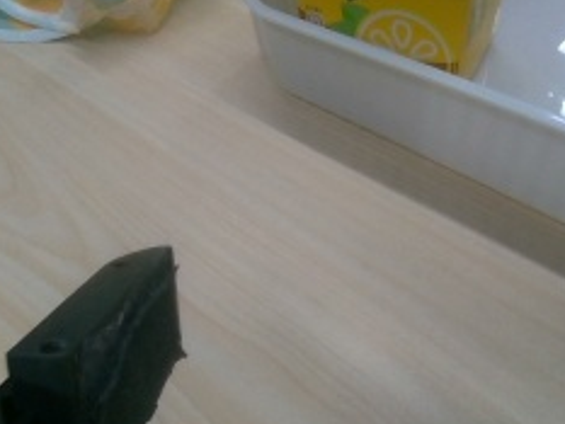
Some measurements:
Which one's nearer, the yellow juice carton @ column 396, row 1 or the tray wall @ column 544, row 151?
That would be the tray wall.

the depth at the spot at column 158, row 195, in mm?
About 187 mm from the camera.

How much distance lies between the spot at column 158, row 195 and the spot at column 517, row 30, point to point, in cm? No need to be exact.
I'd say 15 cm.

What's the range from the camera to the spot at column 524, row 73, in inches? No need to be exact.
It's 8 in away.

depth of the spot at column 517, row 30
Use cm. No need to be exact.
The spot at column 517, row 30 sits about 21 cm away.

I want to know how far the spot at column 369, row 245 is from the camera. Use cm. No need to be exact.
16 cm.

